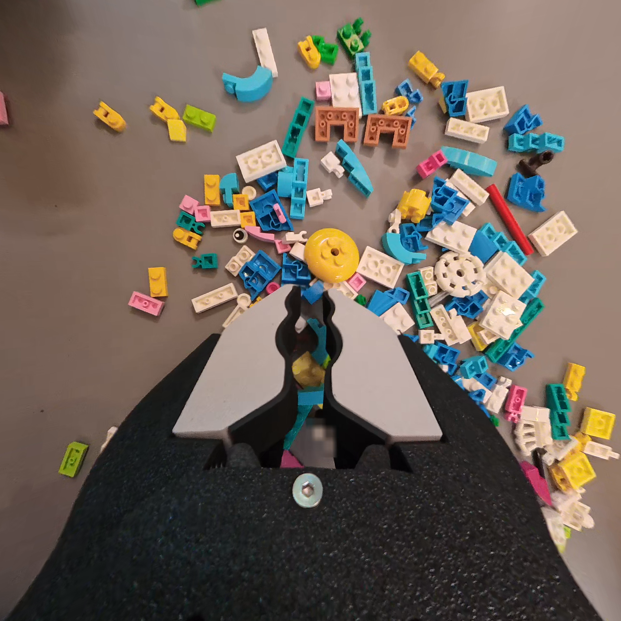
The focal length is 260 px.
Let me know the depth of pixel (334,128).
150 millimetres
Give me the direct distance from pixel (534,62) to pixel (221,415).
253 millimetres
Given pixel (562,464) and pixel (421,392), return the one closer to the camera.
Pixel (421,392)
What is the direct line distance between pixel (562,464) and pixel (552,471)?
8 millimetres
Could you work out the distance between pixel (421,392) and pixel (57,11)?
254 millimetres
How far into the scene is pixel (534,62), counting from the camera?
157 millimetres
